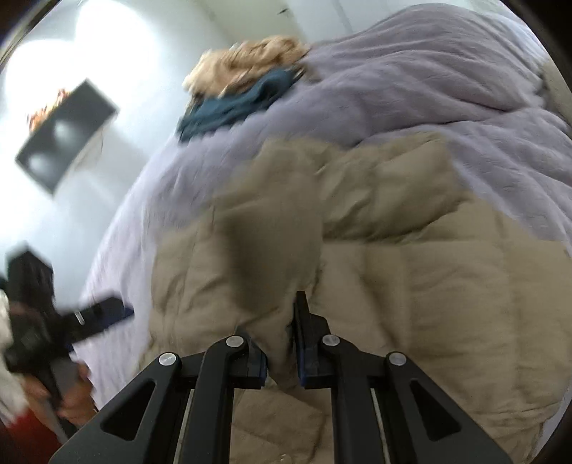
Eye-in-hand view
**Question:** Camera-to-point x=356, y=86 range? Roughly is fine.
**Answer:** The depth is 276 mm.

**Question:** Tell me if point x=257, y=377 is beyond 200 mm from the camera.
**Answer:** No.

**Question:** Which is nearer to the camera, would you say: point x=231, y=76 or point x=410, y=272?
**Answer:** Point x=410, y=272, by the look of it.

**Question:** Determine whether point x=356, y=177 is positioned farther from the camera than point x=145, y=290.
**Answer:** No.

